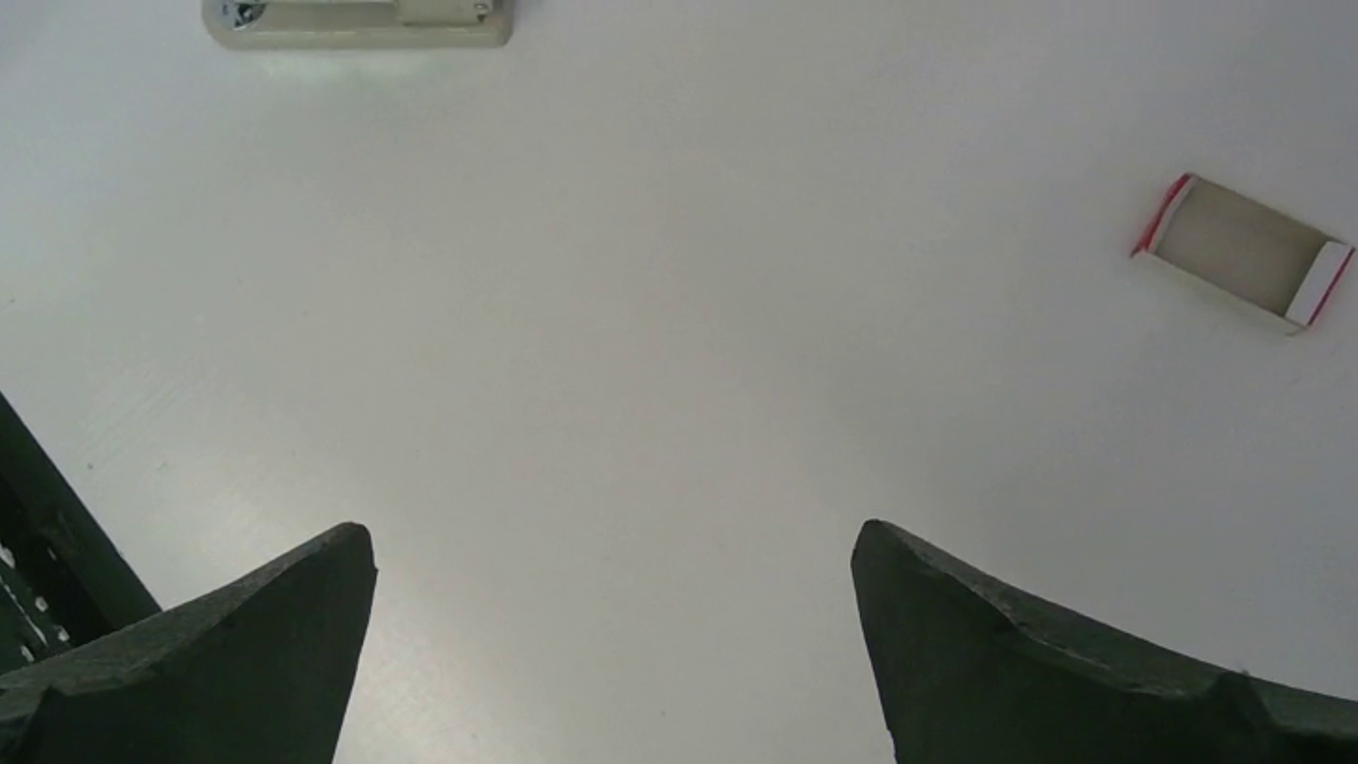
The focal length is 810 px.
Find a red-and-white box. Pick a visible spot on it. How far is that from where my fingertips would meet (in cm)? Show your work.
Where the fingertips would meet: pixel (611, 543), depth ~ 14.9 cm
Red-and-white box: pixel (1218, 235), depth ~ 31.8 cm
Ahead = object depth - fingertip depth = 31.8 - 14.9 = 16.9 cm
Right of the fingertips ~ 24.0 cm
Down from the fingertips ~ -10.3 cm
Distance = sqrt(ahead**2 + right**2 + down**2) = sqrt(16.9**2 + 24.0**2 + (-10.3)**2) = 31.1 cm
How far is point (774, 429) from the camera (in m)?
0.332
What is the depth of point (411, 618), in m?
0.340
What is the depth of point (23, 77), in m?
0.402
